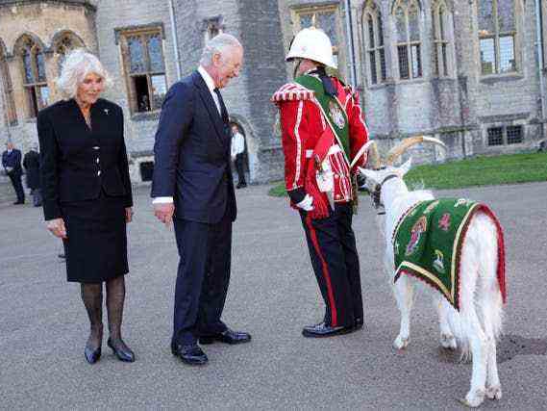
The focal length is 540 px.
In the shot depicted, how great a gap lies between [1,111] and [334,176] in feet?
68.9

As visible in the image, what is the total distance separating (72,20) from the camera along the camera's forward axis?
20.3 m

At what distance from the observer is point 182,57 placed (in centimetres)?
2073

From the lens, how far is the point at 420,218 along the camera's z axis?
341cm

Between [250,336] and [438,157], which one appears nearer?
[250,336]

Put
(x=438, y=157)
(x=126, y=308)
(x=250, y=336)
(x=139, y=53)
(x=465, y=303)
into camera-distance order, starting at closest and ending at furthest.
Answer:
1. (x=465, y=303)
2. (x=250, y=336)
3. (x=126, y=308)
4. (x=438, y=157)
5. (x=139, y=53)

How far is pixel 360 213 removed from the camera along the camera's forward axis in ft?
32.7

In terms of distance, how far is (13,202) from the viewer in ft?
59.8

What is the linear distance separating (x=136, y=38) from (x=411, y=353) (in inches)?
795

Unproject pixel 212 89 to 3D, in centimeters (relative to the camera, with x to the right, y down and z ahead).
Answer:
(-46, -88, 414)

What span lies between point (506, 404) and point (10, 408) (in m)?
3.10

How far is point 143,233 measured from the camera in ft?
33.4

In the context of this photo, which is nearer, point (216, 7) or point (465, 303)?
point (465, 303)

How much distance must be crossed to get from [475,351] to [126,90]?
20527 millimetres

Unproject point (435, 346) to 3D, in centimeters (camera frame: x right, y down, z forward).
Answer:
(122, 105, 407)

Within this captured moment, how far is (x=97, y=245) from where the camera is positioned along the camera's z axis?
13.4 feet

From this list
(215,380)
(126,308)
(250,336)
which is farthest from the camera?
(126,308)

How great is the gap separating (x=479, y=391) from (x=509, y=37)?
64.6 feet

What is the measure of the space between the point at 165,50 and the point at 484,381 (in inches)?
793

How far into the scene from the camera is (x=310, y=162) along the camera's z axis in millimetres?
4218

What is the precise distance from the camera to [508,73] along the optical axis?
777 inches

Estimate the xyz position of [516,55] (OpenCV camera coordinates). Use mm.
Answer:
(8887, -5480, 19729)

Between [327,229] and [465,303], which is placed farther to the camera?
[327,229]
